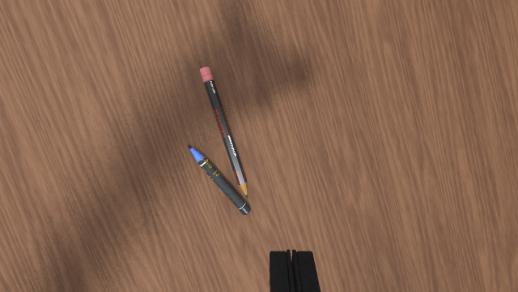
* **the pen at (x=220, y=182) sideways correction:** Left by 46 mm
* **Up or down in image to aim the fingers at the spot at pixel (x=164, y=31):** Up
* **tool tip to the pencil at (x=224, y=128) along axis:** 182 mm
